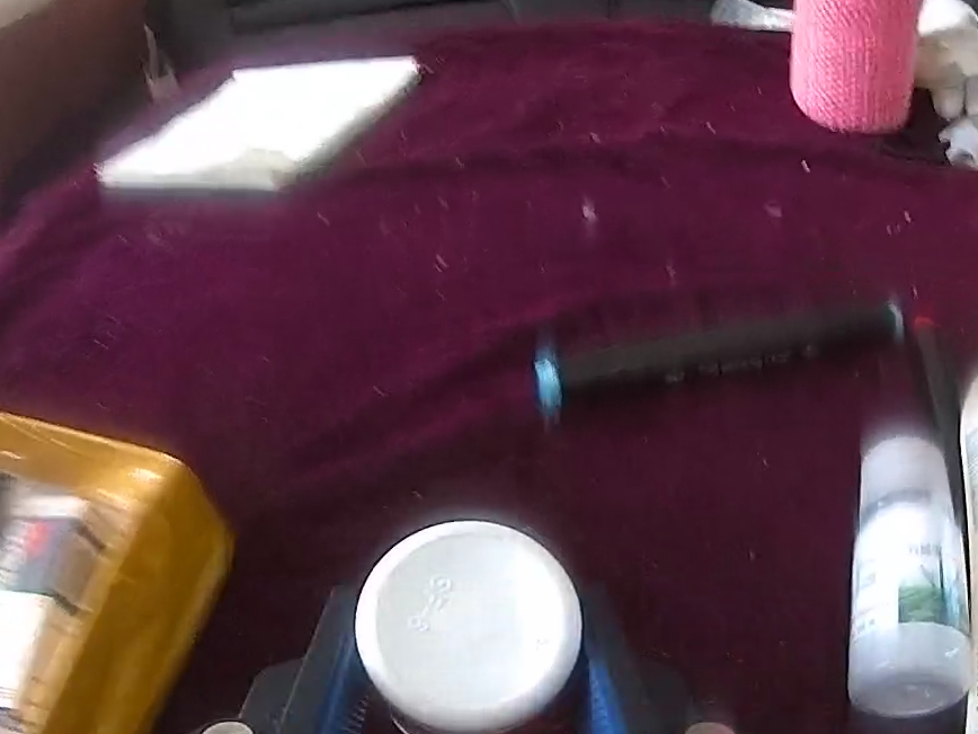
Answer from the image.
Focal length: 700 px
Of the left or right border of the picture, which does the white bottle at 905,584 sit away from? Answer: left
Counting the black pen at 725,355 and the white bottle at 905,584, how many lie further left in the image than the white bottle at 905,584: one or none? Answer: one
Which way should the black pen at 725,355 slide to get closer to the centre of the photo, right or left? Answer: left
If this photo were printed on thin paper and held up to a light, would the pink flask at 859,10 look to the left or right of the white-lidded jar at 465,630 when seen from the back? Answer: left
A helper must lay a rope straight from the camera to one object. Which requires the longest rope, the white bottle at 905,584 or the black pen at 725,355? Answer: the black pen
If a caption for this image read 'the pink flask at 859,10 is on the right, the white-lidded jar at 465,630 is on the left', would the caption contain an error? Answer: no
